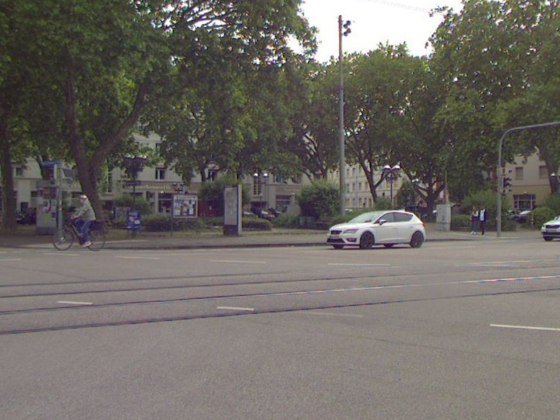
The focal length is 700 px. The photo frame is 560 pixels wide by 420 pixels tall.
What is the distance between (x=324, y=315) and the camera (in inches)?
330

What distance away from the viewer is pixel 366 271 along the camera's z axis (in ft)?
44.5

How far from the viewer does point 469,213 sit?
40.5 meters

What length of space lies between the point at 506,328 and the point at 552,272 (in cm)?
642

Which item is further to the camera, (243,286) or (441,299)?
(243,286)

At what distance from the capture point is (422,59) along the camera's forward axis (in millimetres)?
70883

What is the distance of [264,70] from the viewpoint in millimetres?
32937

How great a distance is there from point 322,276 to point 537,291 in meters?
3.52

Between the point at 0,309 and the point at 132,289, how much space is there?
2403 mm

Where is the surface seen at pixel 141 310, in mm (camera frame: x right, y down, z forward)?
(-1689, 1173, 8469)

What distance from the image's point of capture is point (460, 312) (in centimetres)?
869

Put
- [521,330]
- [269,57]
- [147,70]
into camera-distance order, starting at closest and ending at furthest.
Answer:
[521,330] → [147,70] → [269,57]

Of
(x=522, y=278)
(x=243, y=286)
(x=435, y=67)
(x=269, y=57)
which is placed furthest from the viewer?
(x=435, y=67)

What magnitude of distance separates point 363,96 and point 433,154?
986 centimetres

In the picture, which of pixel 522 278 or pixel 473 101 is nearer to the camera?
pixel 522 278

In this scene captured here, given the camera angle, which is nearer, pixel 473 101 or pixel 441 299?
pixel 441 299

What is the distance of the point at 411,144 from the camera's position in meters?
69.8

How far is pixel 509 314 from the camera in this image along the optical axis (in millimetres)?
8712

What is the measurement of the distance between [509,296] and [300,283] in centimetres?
316

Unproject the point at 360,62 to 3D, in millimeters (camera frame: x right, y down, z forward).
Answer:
(8400, -15027, 74032)

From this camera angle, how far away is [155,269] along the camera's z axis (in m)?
13.5

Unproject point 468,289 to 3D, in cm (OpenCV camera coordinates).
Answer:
(291, 117, 1100)

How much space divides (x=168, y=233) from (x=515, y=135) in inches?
1332
